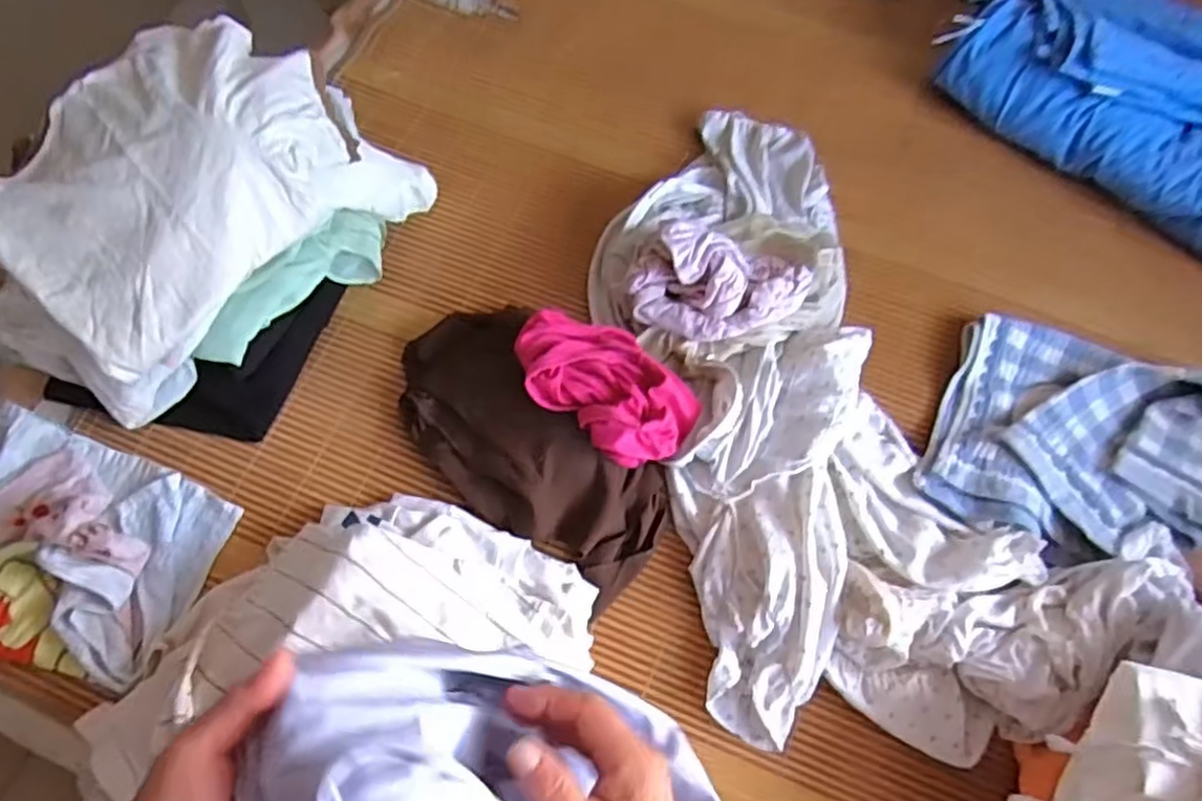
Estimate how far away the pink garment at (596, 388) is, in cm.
67.8
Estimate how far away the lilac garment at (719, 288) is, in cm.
70.7
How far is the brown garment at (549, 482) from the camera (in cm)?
70.1
